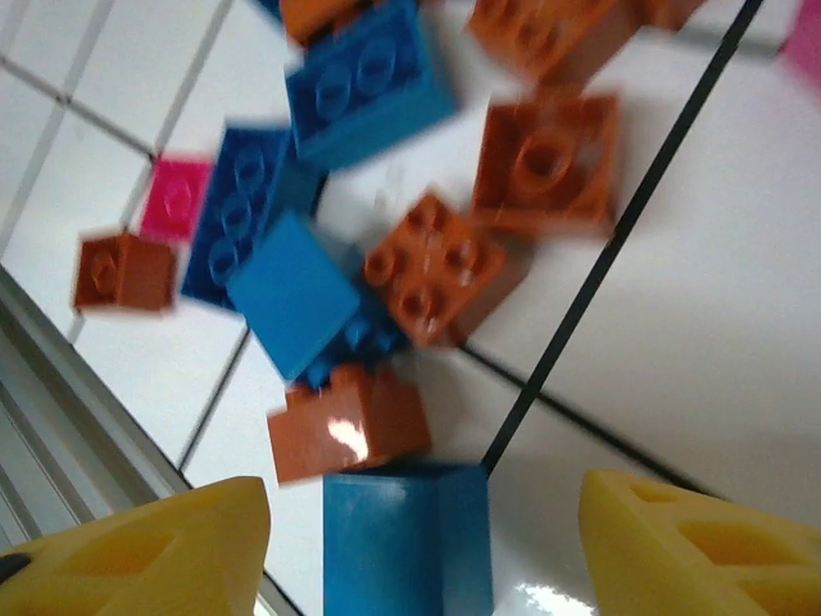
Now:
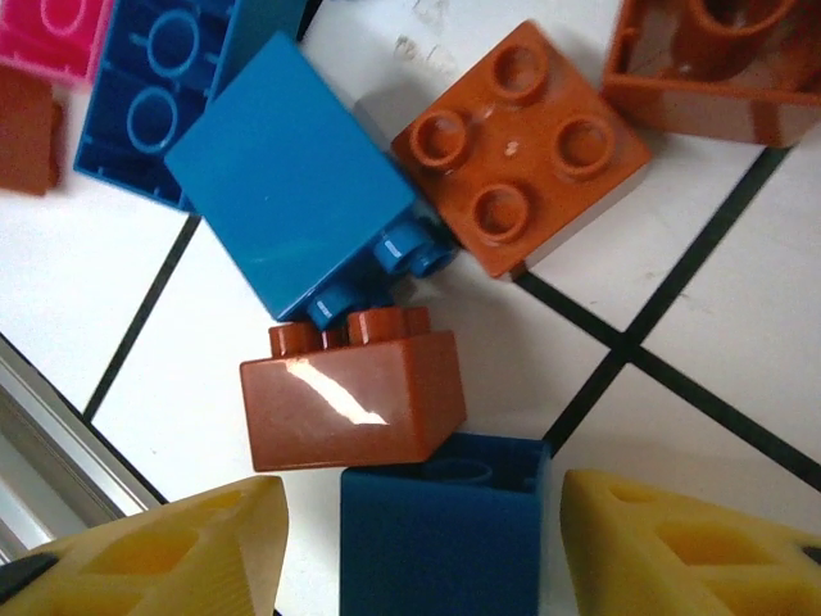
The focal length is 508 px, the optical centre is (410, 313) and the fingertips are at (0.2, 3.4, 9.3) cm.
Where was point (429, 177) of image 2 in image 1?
[384, 289]
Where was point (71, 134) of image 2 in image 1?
[178, 274]
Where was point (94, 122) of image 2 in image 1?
[191, 267]
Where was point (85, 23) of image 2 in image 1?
[189, 210]
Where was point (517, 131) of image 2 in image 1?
[428, 255]
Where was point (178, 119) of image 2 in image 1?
[238, 263]
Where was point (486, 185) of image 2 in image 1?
[410, 289]
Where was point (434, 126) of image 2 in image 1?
[380, 258]
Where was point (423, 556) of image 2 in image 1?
[374, 528]
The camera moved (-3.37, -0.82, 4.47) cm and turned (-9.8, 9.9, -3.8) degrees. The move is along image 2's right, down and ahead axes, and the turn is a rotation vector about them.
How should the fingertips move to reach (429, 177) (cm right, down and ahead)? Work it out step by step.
Match in image 1: (384, 289)
Lens distortion: small
With the camera's turn undone = (384, 289) rotated by (9.8, -9.9, 3.8) degrees = (297, 194)
Parallax in x = 297 - 429 = -132 px
Pixels from centre = 297 - 410 = -113 px
Depth = (focal length * move right - pixels from centre * move ahead) / parallax = (508 * (-3.37) - (-113) * 4.47) / (-132) = (-1711.96 - (-505.11)) / (-132) = -1206.85 / (-132) = 9.1 cm
Right of the camera = (x - centre x) * depth / focal length = (429 - 410) * 9.1 / 508 = 0.3 cm
Down from the camera = (y - centre y) * depth / focal length = (177 - 313) * 9.1 / 508 = -2.4 cm
From the fingertips = (right, down, depth) - fingertips = (0.3, -2.4, 9.1) - (0.2, 3.4, 9.3) = (0.1, -5.8, -0.2) cm
Would closing now pinch that exact spot? no
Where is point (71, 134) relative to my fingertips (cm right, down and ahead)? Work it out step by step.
Match in image 1: (178, 274)
Lens distortion: small, but there's too little parallax to triangulate reliably
Estimated depth: about 13.9 cm
Right of the camera: about -9.4 cm
Down from the camera: about -5.0 cm
From the fingertips = (right, down, depth) - fingertips = (-9.4, -5.0, 13.9) - (0.2, 3.4, 9.3) = (-9.6, -8.4, 4.6) cm
Would closing now pinch that exact spot? no
